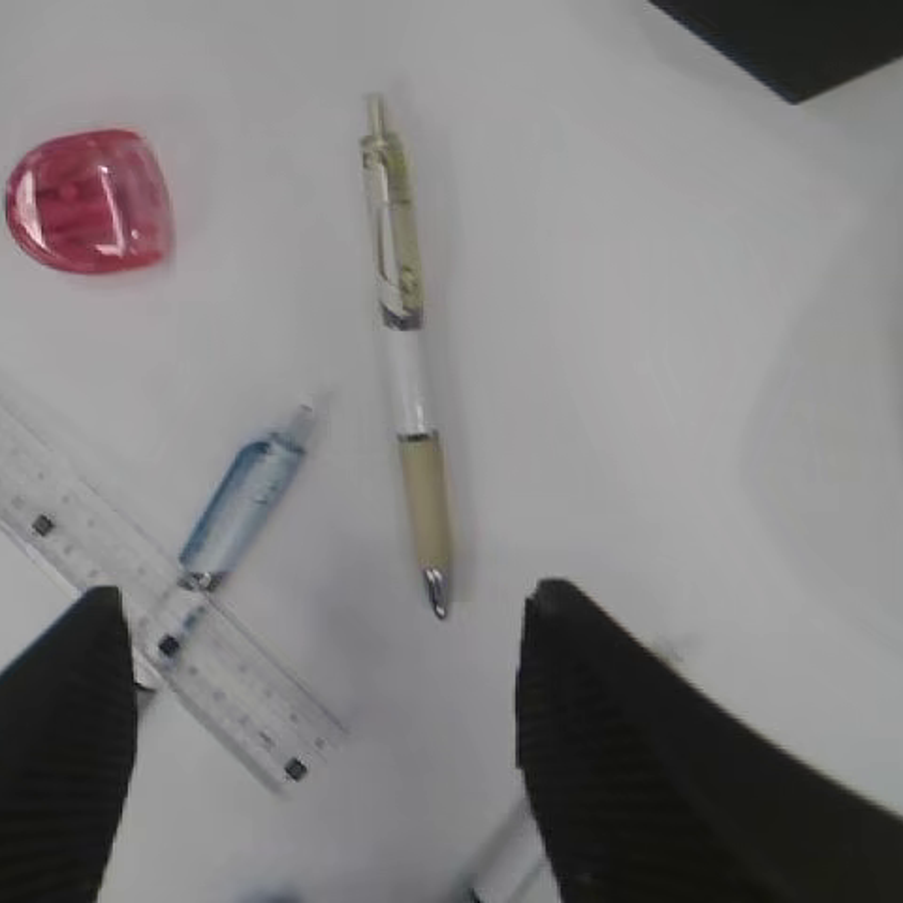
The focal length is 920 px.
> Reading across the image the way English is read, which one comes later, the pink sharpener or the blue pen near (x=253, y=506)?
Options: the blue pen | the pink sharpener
the blue pen
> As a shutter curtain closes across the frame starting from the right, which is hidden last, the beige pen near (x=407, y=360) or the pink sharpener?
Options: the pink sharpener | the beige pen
the pink sharpener
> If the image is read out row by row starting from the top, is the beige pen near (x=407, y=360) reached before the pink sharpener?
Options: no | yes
no
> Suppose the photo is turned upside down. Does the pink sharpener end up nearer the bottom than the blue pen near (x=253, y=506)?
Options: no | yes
yes
